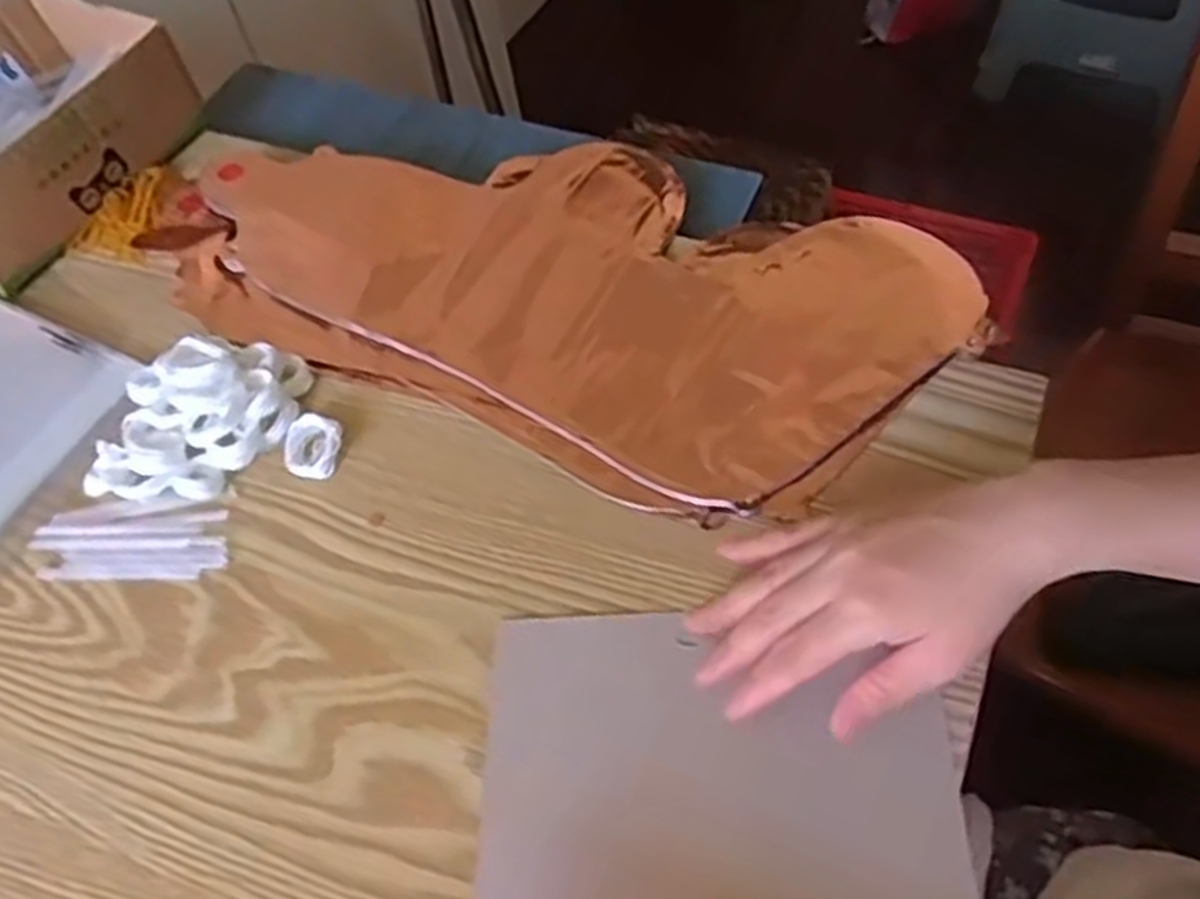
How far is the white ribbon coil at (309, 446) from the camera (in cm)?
50.4
